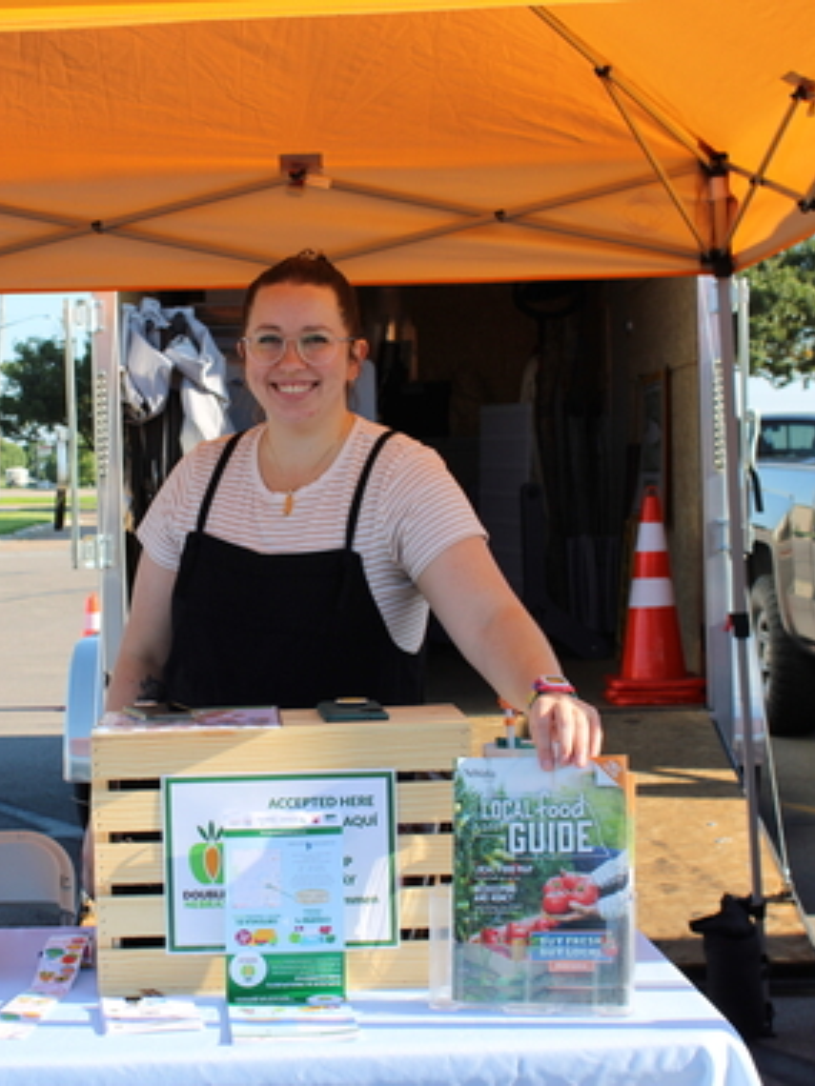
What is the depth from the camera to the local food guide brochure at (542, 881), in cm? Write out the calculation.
Edges: (532, 754), (532, 1009)
Real size parallel to the image plane ≈ 33.6 cm
Size in pixels = 1009 - 754 = 255 px
Focal length ≈ 1440 px
Distance = focal length * real size / size in pixels = 1440 * 33.6 / 255 = 189.7 cm
